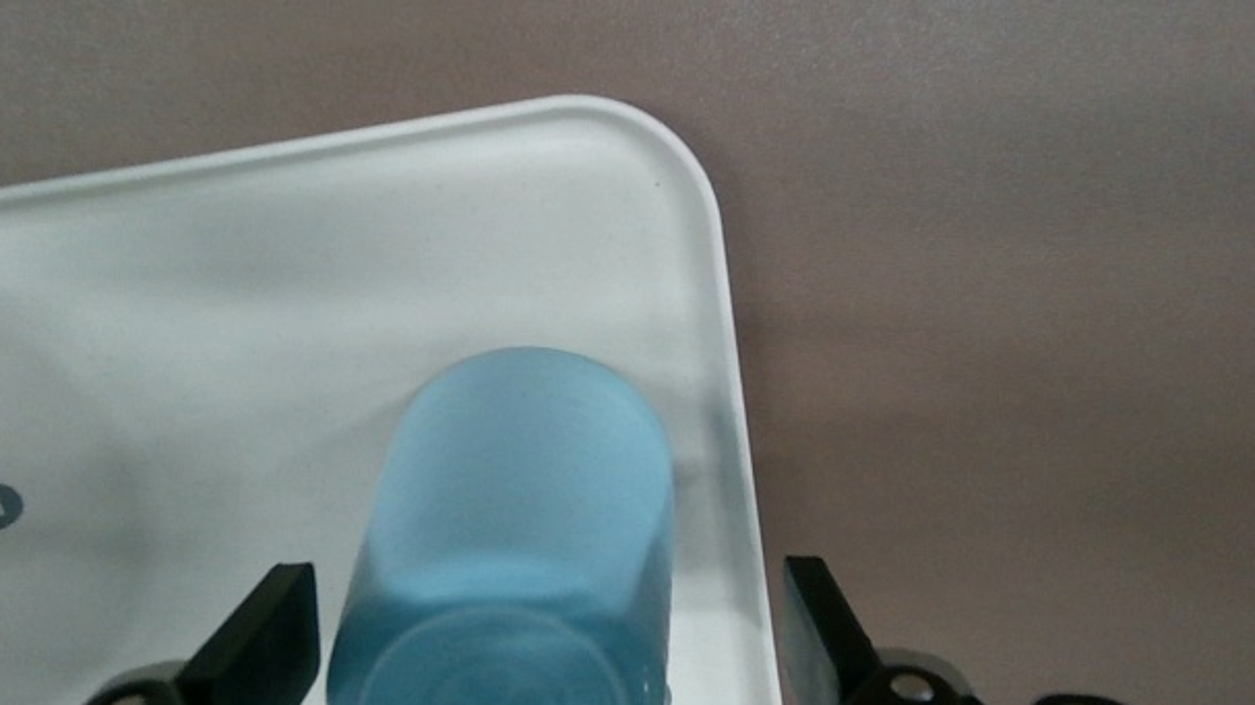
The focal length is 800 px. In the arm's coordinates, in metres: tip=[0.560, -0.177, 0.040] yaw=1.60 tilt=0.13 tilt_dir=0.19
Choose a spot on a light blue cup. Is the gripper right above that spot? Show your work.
Light blue cup: at (526, 575)
Spot straight below the gripper: (553, 576)
Error right in the picture ≈ -0.001 m
Error up in the picture ≈ 0.024 m
Picture right, in the arm's axes = (cos(yaw), sin(yaw)) = (cos(1.60), sin(1.60)) = (-0.029, 1.000)
Picture up, in the arm's axes = (-sin(yaw), cos(yaw)) = (-1.000, -0.029)
Move = error right × picture right + error up × picture up = -0.001 × (-0.029, 1.000) + 0.024 × (-1.000, -0.029) = (-0.024, -0.002) m
Goal = tip + move = (0.560, -0.177) + (-0.024, -0.002) = (0.536, -0.179) m
Length of the move = √((-0.024)² + (-0.002)²) = 0.024 m
Lined up (within 0.02 m)? 0.024 ≥ 0.02, so no
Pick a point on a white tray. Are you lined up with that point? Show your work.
White tray: at (247, 286)
Spot straight below the gripper: (553, 576)
Error right in the picture ≈ -0.075 m
Error up in the picture ≈ 0.052 m
Picture right, in the arm's axes = (cos(yaw), sin(yaw)) = (cos(1.60), sin(1.60)) = (-0.029, 1.000)
Picture up, in the arm's axes = (-sin(yaw), cos(yaw)) = (-1.000, -0.029)
Move = error right × picture right + error up × picture up = -0.075 × (-0.029, 1.000) + 0.052 × (-1.000, -0.029) = (-0.050, -0.077) m
Goal = tip + move = (0.560, -0.177) + (-0.050, -0.077) = (0.510, -0.254) m
Length of the move = √((-0.050)² + (-0.077)²) = 0.092 m
Lined up (within 0.02 m)? 0.092 ≥ 0.02, so no
